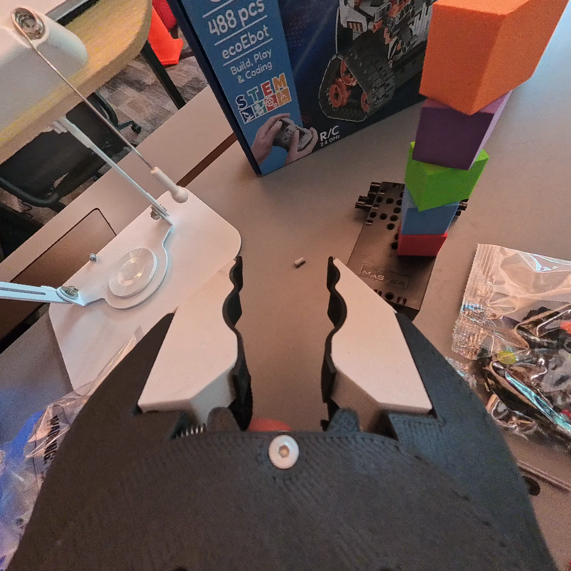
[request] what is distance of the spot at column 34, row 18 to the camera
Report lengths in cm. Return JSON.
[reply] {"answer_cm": 10.7}
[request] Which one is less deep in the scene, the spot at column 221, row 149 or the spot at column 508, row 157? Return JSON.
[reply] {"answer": "spot at column 508, row 157"}
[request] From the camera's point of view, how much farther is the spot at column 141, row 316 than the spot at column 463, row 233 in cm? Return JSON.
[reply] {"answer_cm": 5.6}
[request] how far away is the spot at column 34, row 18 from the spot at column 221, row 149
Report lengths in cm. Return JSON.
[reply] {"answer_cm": 23.9}
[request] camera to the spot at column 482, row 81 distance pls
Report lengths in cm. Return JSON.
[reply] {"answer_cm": 7.8}
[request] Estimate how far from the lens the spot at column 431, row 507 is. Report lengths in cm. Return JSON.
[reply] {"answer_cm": 4.2}
